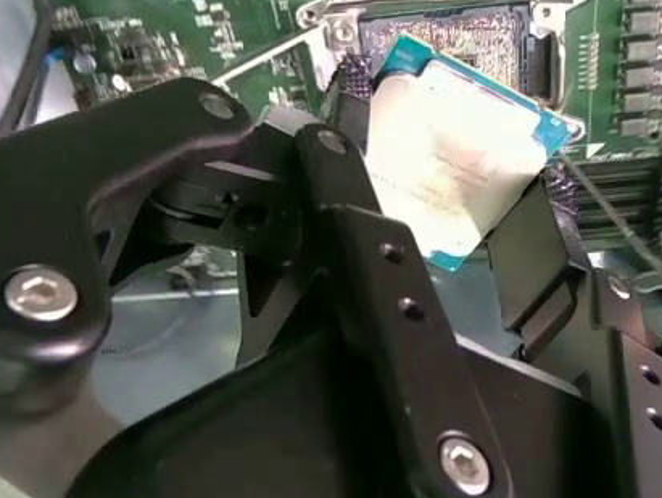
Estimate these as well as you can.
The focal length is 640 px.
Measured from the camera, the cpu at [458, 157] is 0.140 meters away.
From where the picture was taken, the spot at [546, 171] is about 0.145 meters away.
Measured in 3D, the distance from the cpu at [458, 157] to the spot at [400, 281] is 0.067 meters.
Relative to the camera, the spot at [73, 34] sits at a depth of 0.237 meters.
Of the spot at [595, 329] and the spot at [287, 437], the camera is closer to the spot at [287, 437].
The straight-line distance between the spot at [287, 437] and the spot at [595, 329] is 0.060 meters.
